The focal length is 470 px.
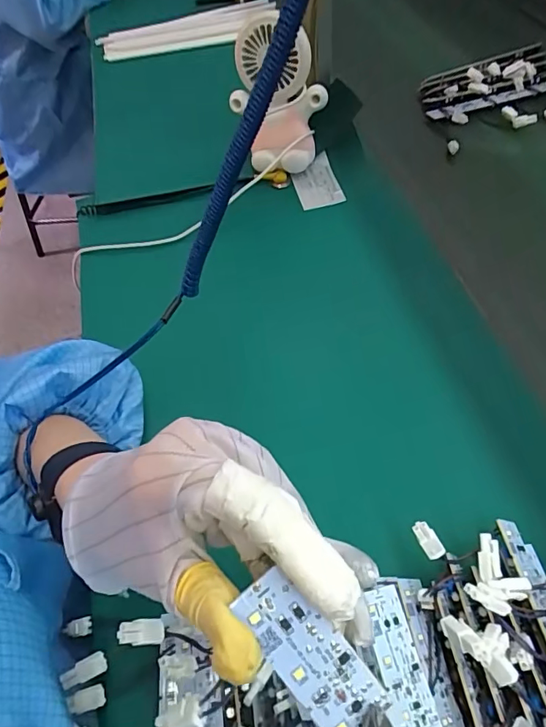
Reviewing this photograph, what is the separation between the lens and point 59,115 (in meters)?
1.37

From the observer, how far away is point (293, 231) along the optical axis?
0.59 metres

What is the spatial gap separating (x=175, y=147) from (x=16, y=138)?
0.47m

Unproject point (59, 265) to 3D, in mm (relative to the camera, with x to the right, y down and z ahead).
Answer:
(-804, -371, 1768)

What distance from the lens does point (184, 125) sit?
1188mm

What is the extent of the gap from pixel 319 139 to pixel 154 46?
0.51 m

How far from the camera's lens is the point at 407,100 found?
0.59m

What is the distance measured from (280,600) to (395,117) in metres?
0.54

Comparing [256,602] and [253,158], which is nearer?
[256,602]

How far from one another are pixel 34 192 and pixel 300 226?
4.533 ft

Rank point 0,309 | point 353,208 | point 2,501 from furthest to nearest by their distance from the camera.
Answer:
point 0,309, point 353,208, point 2,501

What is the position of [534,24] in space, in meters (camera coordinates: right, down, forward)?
(0.431, -0.559, 0.788)

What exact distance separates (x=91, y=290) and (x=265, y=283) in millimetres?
233

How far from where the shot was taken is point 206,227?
25.2cm

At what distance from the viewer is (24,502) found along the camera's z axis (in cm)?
30.8

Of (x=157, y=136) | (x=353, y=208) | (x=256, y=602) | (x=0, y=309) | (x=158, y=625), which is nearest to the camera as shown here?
(x=256, y=602)

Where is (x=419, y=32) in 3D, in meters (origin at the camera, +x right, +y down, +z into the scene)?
(0.308, -0.697, 1.002)

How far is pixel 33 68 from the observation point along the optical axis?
1162mm

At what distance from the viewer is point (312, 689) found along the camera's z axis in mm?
155

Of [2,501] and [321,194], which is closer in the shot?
[2,501]

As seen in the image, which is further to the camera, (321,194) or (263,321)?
(263,321)

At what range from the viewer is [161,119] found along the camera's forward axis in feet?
3.91

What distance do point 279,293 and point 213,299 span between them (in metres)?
0.10
